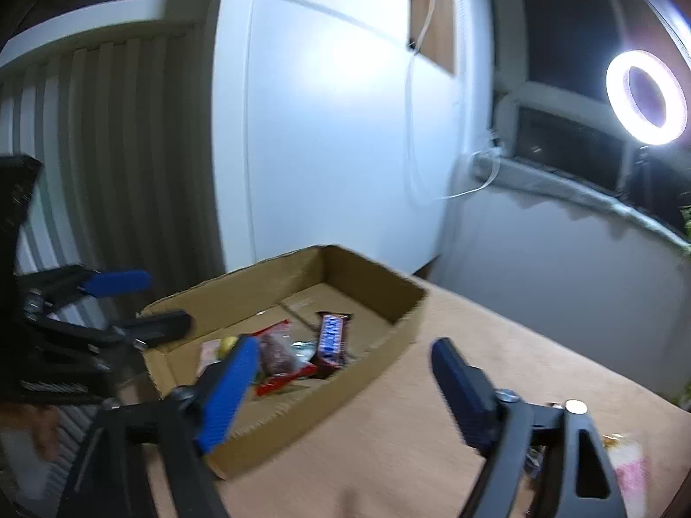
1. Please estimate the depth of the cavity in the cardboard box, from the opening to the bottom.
about 5.9cm
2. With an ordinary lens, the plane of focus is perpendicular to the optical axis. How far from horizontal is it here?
about 63 deg
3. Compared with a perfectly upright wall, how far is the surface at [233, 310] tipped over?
about 8 deg
